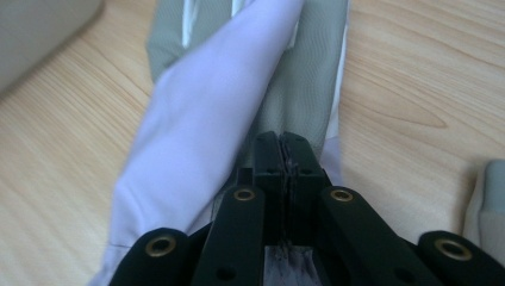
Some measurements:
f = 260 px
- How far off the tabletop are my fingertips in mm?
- 20 millimetres.
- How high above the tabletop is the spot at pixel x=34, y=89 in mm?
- 0 millimetres.
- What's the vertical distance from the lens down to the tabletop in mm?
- 125 millimetres.
